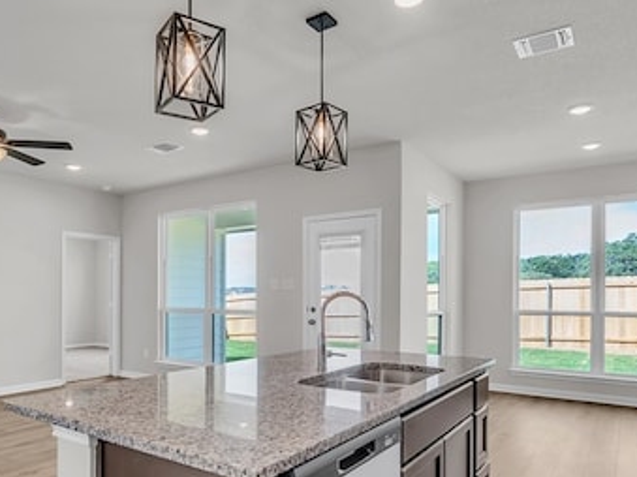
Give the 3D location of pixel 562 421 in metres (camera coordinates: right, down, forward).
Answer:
(2.30, 1.77, 5.06)

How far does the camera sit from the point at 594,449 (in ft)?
13.6

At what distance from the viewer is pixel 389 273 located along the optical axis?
198 inches

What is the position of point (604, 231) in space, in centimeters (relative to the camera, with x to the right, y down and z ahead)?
(312, -3, 614)

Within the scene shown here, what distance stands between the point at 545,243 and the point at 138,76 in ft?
16.4

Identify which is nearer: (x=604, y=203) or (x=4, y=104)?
(x=4, y=104)

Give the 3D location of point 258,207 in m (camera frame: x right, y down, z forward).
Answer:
(-0.72, -0.33, 6.08)

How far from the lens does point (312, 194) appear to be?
567 centimetres

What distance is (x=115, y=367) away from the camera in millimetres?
7210

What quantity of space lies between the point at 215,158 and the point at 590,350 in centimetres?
470

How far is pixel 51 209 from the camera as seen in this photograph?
258 inches

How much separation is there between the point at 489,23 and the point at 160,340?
220 inches

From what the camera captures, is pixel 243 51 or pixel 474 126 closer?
pixel 243 51

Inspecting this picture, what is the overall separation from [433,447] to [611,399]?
499 cm

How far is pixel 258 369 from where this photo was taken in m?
2.35

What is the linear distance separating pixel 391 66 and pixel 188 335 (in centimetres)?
461

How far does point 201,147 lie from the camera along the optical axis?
17.4ft

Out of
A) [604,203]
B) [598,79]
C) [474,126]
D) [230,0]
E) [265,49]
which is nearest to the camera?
[230,0]

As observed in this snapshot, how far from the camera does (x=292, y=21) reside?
115 inches

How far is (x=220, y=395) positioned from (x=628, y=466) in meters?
3.41

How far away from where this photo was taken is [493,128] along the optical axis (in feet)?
15.9

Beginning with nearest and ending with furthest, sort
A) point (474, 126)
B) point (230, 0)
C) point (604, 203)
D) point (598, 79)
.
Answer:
1. point (230, 0)
2. point (598, 79)
3. point (474, 126)
4. point (604, 203)

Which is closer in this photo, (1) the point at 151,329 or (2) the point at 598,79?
(2) the point at 598,79
